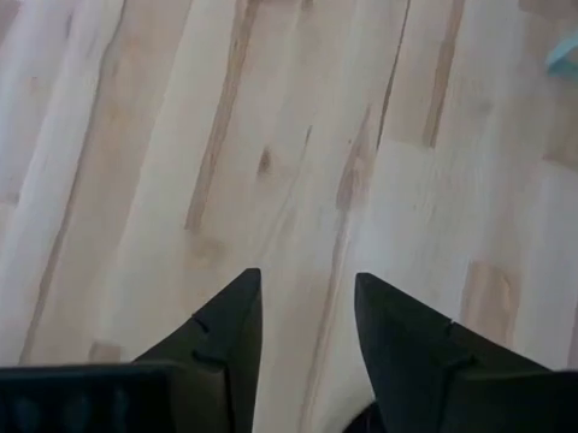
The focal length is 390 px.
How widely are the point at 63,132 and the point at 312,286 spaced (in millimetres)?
231

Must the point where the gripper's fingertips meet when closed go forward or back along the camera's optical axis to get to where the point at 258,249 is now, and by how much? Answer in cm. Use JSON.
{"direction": "forward", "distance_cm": 18.8}

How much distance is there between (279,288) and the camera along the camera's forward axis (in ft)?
0.969

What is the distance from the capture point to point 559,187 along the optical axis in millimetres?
311

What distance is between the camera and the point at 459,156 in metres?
0.312

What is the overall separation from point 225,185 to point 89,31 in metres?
0.172

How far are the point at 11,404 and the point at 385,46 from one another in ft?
1.123

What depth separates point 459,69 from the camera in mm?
321

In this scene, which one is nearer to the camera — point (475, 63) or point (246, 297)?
point (246, 297)

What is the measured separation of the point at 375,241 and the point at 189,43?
218mm

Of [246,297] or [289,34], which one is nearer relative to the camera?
[246,297]

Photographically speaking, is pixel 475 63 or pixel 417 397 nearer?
pixel 417 397

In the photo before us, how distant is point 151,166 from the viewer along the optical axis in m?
0.303

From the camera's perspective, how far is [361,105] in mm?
314

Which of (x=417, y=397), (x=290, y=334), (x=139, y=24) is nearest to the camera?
(x=417, y=397)

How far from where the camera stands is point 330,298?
11.64 inches

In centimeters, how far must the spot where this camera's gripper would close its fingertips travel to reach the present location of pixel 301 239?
19.1

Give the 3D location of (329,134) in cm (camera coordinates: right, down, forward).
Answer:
(3.2, -6.5, 31.1)

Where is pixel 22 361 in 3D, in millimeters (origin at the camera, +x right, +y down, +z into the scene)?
(-199, 109, 282)

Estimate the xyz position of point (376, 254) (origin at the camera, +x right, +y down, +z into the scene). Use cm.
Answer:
(6.7, 2.9, 30.1)

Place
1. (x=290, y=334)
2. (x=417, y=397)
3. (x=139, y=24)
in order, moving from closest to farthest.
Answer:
1. (x=417, y=397)
2. (x=290, y=334)
3. (x=139, y=24)

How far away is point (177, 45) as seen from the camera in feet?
1.035

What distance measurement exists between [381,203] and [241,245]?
0.113 m

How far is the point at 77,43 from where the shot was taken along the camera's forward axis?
0.313m

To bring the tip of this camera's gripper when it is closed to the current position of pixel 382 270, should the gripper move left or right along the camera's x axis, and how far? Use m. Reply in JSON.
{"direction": "right", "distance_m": 0.064}

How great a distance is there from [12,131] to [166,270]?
16.7 cm

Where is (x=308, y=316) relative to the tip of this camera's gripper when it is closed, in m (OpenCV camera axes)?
(0.008, 0.056, 0.184)
